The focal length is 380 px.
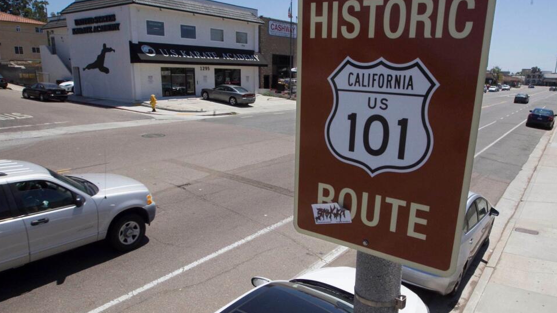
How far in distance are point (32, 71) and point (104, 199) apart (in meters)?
45.3

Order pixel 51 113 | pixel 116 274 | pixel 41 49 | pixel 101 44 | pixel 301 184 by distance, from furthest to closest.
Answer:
pixel 41 49 > pixel 101 44 > pixel 51 113 > pixel 116 274 > pixel 301 184

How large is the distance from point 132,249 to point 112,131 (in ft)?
42.6

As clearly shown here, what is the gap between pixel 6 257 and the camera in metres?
5.41

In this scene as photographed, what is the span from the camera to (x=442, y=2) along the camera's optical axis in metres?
1.25

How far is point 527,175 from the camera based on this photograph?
12.5 meters

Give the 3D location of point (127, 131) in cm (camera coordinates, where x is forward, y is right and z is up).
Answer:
(1828, -710, 122)

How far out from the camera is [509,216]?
8.79 m

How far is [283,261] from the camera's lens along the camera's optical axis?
643 cm

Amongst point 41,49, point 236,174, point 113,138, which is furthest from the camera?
point 41,49

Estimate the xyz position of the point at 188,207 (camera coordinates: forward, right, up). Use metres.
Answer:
(8.67, -2.00, -1.13)

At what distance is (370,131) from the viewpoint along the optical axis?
151 cm

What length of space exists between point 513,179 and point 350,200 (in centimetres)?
1278

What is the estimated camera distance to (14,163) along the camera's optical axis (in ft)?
20.5

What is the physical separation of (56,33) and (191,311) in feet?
140

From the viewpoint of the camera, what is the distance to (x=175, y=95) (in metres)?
31.1

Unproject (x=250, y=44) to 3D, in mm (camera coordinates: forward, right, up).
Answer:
(35772, -2592, 10680)

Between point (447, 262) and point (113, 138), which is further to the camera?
point (113, 138)

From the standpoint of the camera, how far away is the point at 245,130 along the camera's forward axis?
62.2ft

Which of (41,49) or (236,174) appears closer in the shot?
(236,174)

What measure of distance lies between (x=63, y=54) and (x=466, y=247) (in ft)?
143

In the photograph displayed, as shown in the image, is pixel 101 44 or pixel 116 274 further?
pixel 101 44

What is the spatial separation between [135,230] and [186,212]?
1.61m
